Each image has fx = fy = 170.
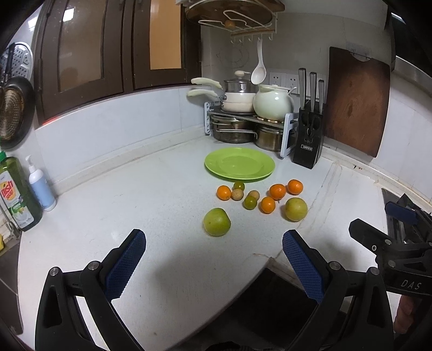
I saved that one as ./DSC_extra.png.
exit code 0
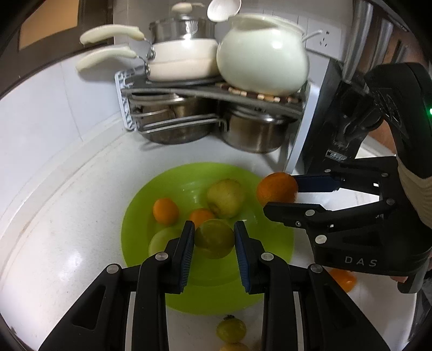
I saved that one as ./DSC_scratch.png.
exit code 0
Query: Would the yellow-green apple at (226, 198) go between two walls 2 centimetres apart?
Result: no
